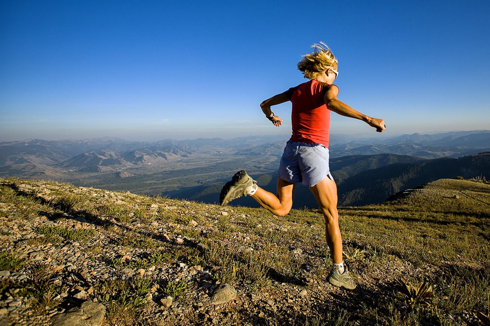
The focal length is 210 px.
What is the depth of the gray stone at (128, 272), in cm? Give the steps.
Edge pixels: (121, 270), (135, 274)
Physical size ~ 18.5 cm
Size in the image = sqrt((135 - 121)**2 + (274 - 270)**2) = 15 px
Depth = focal length * physical size / size in the image = 210 * 18.5 / 15 = 259.0 cm
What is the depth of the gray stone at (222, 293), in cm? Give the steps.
Edge pixels: (212, 294), (236, 294)
Physical size ~ 29.1 cm
Size in the image = 236 - 212 = 24 px
Depth = focal length * physical size / size in the image = 210 * 29.1 / 24 = 254.6 cm
